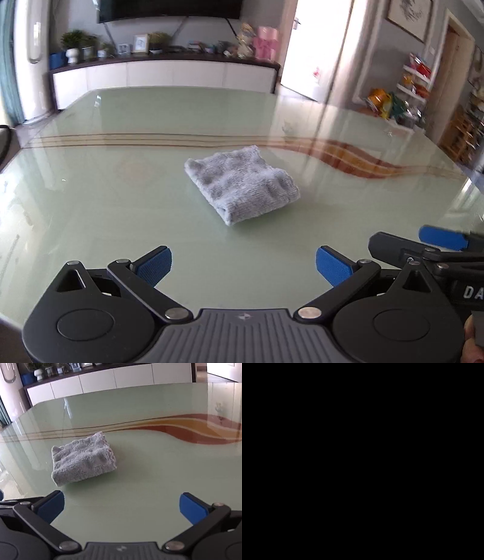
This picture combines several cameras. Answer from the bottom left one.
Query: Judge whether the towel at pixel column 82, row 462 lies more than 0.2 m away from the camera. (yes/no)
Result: Yes.
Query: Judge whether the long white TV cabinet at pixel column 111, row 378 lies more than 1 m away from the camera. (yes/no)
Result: Yes.
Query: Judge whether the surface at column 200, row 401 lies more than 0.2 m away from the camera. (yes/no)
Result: Yes.
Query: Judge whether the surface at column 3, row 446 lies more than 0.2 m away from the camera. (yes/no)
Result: Yes.
